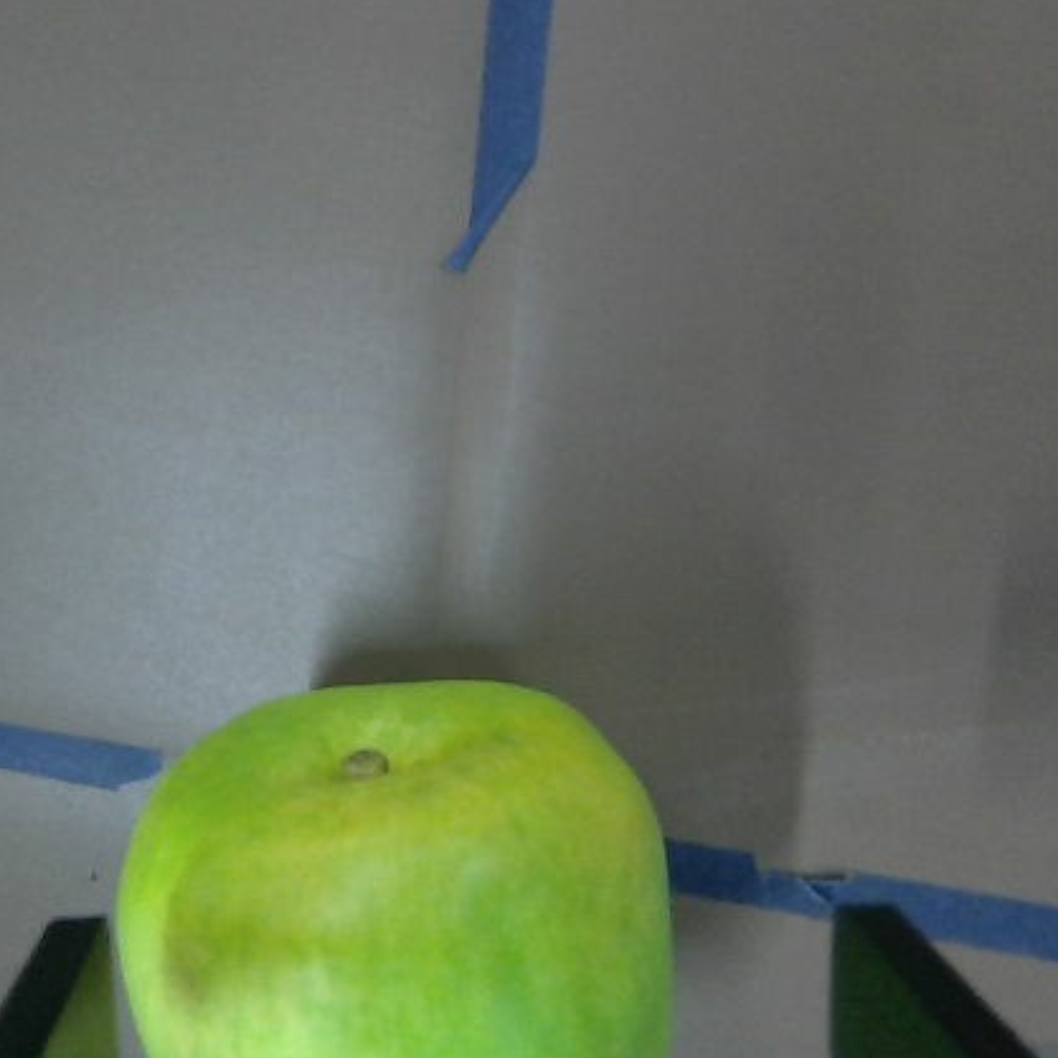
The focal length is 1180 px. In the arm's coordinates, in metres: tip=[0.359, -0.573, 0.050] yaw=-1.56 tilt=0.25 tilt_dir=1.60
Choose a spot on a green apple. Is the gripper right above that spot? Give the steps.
Green apple: at (391, 912)
Spot straight below the gripper: (465, 937)
Gap right in the image ≈ -0.006 m
Gap up in the image ≈ 0.010 m
Image right, in the arm's axes = (cos(yaw), sin(yaw)) = (cos(-1.56), sin(-1.56)) = (0.011, -1.000)
Image up, in the arm's axes = (-sin(yaw), cos(yaw)) = (1.000, 0.011)
Move = gap right × image right + gap up × image up = -0.006 × (0.011, -1.000) + 0.010 × (1.000, 0.011) = (0.010, 0.006) m
New position = tip + move = (0.359, -0.573) + (0.010, 0.006) = (0.369, -0.567) m
Distance to move = √(0.010² + 0.006²) = 0.012 m
Lined up (within 0.02 m)? 0.012 < 0.02, so yes
